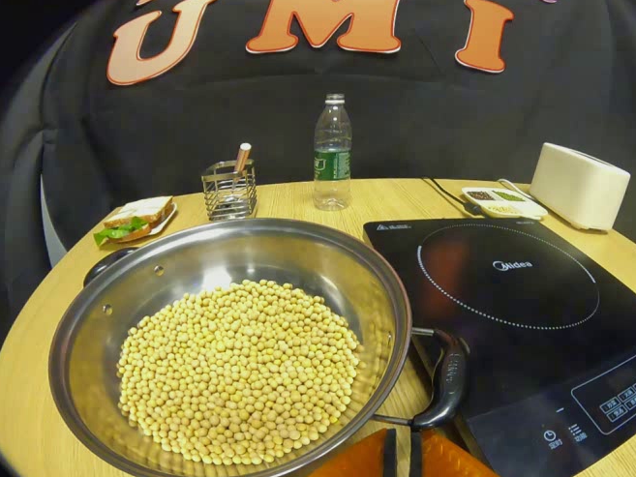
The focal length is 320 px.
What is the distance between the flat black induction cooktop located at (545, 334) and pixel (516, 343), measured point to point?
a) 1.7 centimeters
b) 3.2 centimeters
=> b)
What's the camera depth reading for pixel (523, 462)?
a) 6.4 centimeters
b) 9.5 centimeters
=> b)
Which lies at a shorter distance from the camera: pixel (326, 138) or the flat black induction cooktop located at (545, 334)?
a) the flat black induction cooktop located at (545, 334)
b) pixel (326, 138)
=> a)
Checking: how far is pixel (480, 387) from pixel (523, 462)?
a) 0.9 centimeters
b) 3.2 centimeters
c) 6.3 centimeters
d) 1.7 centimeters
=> c)
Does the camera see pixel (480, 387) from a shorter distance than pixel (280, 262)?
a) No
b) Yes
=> b)
